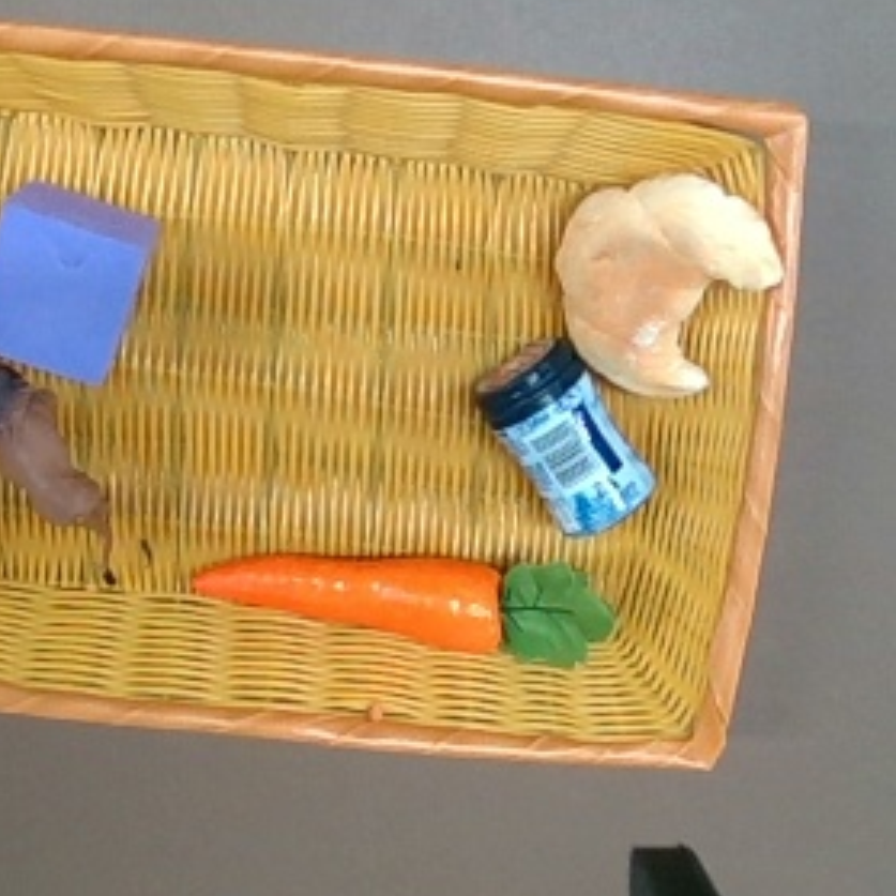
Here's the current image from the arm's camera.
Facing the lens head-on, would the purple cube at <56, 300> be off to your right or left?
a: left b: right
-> b: right
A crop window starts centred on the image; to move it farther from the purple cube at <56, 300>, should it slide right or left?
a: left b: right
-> b: right
